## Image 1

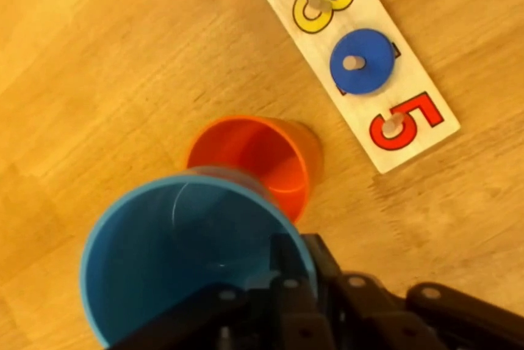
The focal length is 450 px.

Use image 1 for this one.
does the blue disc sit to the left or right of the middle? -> right
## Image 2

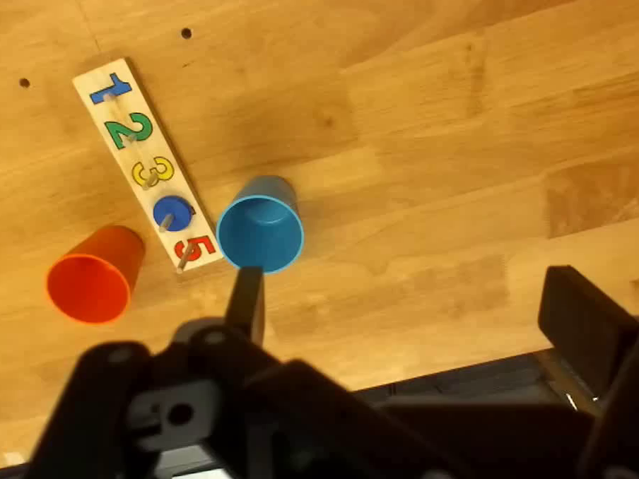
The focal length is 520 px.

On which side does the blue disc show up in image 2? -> left
